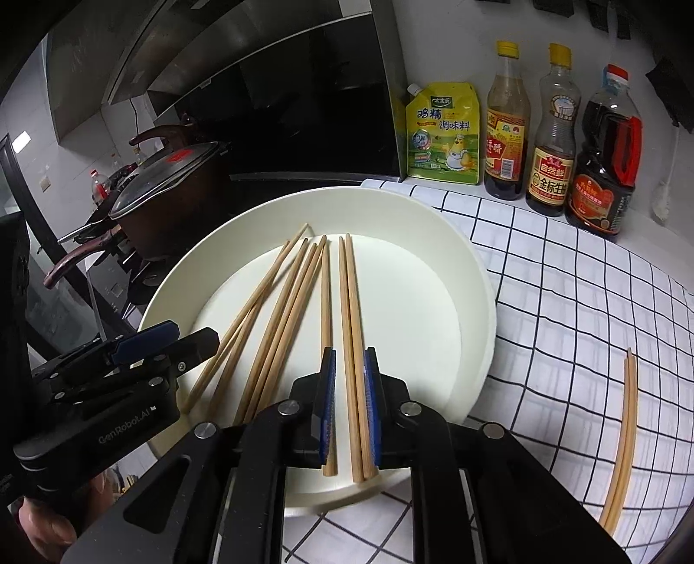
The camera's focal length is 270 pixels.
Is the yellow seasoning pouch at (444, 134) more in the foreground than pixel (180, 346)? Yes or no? no
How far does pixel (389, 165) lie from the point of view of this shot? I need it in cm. about 40.6 centimetres
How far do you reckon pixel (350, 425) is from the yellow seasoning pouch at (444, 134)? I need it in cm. about 42.8 centimetres
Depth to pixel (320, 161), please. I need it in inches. about 18.6 inches
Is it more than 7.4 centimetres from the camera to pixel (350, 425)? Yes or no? yes
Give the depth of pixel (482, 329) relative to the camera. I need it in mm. about 141 millimetres
